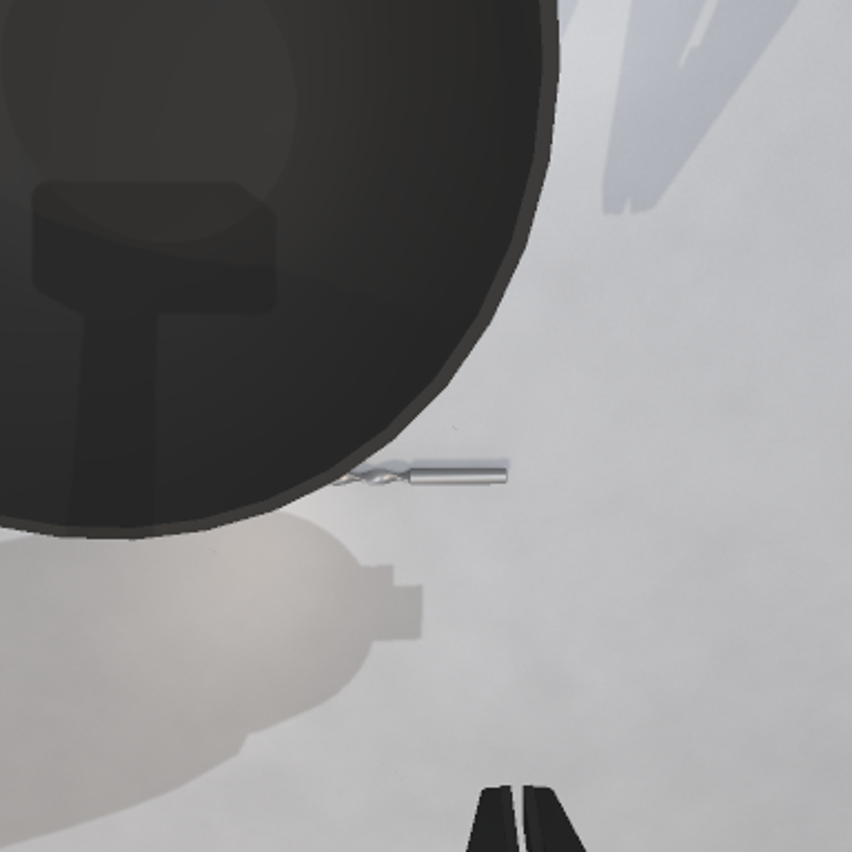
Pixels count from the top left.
The approach depth from the fingertips to the drill bit is about 10.8 cm.
The distance separating the bowl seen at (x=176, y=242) from the fingertips is 15.7 cm.
The approach depth from the fingertips to pixel (x=755, y=771) is about 14.0 cm.
In the pointing direction, the distance still to close between the jaws and pixel (x=462, y=411) is 11.0 cm.
The end effector points straight at the drill bit after shifting 1.8 cm to the left and 2.4 cm up.
